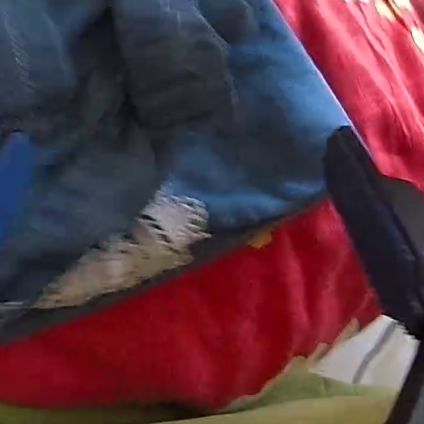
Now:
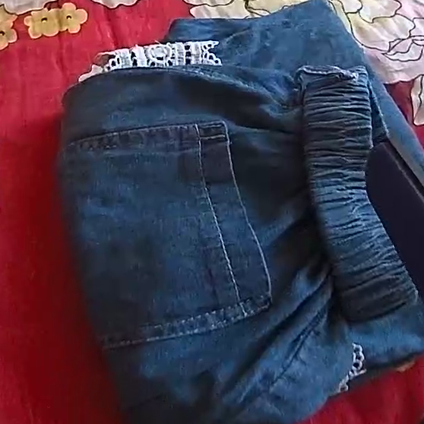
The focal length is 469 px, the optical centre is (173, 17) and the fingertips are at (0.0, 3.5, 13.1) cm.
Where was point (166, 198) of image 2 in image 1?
out of view
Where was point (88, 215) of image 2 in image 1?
out of view
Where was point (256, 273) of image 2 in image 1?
[50, 74]
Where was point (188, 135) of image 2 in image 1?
out of view
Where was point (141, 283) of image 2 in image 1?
out of view
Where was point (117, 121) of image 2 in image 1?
out of view
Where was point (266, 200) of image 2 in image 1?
out of view
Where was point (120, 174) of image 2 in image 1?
out of view
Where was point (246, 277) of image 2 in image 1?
[38, 78]
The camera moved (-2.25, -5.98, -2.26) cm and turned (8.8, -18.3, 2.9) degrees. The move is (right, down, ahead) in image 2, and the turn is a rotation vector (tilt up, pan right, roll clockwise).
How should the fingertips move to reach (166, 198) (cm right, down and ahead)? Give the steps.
Match in image 1: out of view, so can't triangulate
Estimated depth: about 19.2 cm
Right of the camera: about -0.3 cm
Down from the camera: about 7.8 cm
Offset = (right, down, depth) - fingertips = (-0.3, 7.8, 19.2) - (0.0, 3.5, 13.1) = (-0.3, 4.3, 6.1) cm
Between the fingers? no
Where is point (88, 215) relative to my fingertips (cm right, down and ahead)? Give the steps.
Match in image 1: out of view, so can't triangulate
Estimated depth: about 18.8 cm
Right of the camera: about -3.7 cm
Down from the camera: about 8.6 cm
Offset = (right, down, depth) - fingertips = (-3.7, 8.6, 18.8) - (0.0, 3.5, 13.1) = (-3.7, 5.1, 5.7) cm
Between the fingers? no
